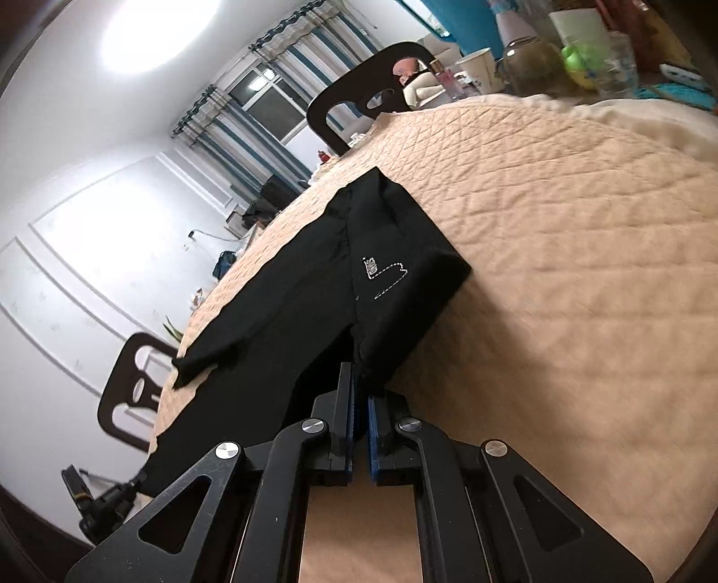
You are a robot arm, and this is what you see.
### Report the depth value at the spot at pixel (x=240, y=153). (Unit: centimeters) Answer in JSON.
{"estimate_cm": 366}

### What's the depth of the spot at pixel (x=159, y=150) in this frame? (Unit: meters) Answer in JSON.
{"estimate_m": 2.72}

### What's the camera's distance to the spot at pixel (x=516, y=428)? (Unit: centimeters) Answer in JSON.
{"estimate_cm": 10}

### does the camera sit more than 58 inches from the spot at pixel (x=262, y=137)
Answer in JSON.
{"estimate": true}

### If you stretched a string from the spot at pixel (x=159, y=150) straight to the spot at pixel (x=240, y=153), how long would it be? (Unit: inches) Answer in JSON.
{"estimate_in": 53}

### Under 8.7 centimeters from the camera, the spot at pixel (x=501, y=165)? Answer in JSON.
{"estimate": false}

